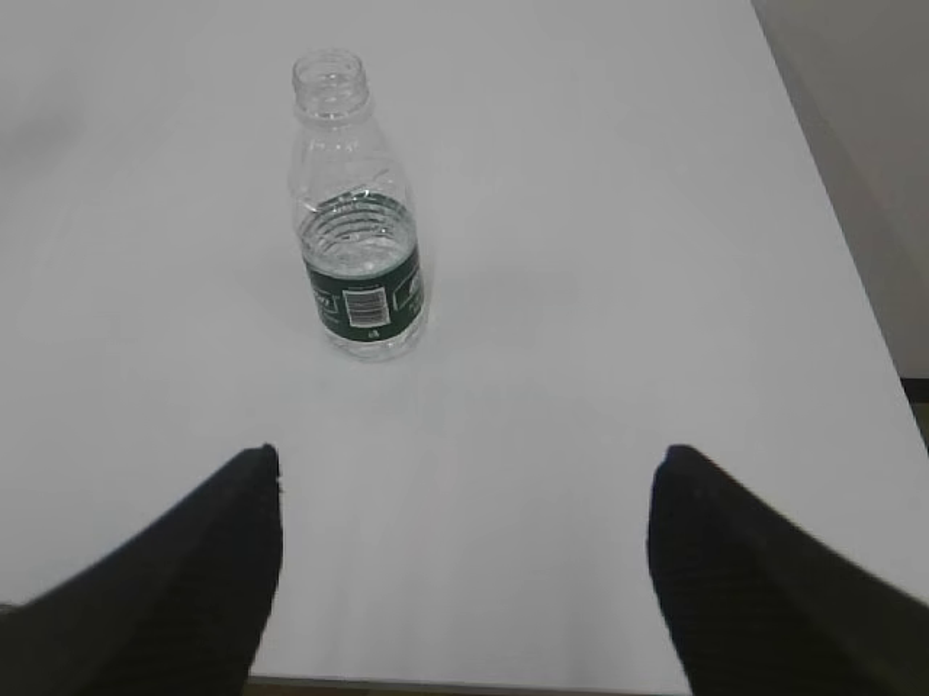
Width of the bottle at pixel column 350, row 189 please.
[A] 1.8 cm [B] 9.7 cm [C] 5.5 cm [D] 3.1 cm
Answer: [C] 5.5 cm
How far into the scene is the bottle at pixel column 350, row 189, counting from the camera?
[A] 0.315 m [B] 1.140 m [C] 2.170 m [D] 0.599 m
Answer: [A] 0.315 m
